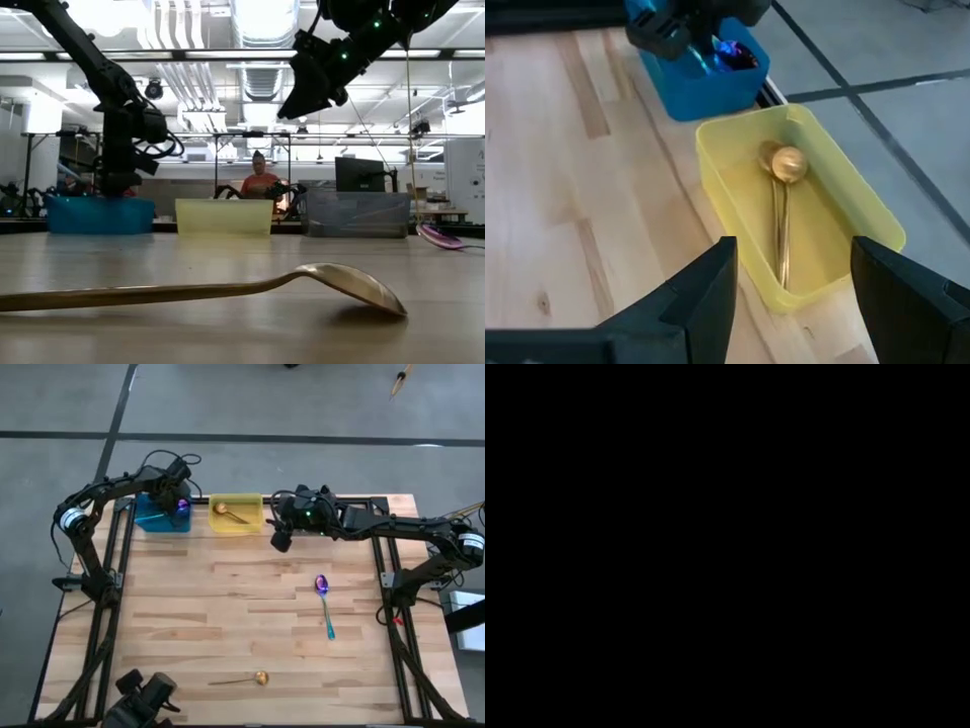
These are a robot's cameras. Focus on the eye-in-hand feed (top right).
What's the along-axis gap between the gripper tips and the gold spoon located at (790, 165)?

27.0 centimeters.

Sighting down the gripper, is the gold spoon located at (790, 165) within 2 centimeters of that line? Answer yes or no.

No.

